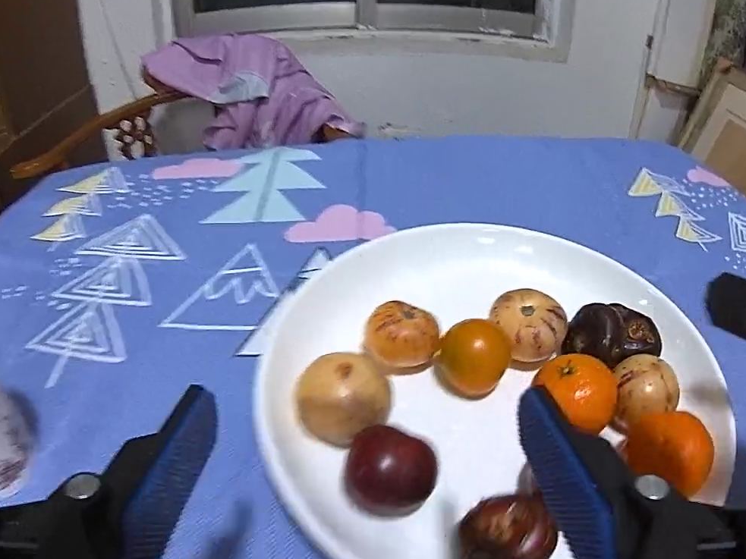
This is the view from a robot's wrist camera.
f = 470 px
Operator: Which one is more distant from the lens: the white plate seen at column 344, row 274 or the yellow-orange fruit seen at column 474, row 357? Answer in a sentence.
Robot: In this photo, of the white plate seen at column 344, row 274 and the yellow-orange fruit seen at column 474, row 357, the more distant one is the white plate.
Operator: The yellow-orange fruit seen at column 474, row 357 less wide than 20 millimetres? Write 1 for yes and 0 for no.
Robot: 0
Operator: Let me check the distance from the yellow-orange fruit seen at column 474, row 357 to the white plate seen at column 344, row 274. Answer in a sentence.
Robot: The distance of the yellow-orange fruit seen at column 474, row 357 from the white plate seen at column 344, row 274 is about 3.8 inches.
